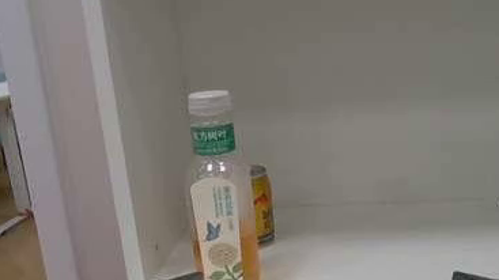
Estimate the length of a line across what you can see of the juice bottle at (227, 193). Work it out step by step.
True size: about 5.8 cm
Opposite edges: (189, 197), (250, 191)
Size in pixels = sqrt((250 - 189)^2 + (197 - 191)^2) = 61 px
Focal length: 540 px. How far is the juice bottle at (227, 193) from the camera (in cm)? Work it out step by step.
Depth = focal length * true size / size in pixels = 540 * 5.8 / 61 = 51.3 cm
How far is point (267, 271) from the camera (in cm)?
58.8
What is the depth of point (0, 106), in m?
2.760
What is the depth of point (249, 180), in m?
0.526
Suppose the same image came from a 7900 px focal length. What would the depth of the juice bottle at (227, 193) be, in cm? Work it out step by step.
Depth = focal length * true size / size in pixels = 7900 * 5.8 / 61 = 751.1 cm
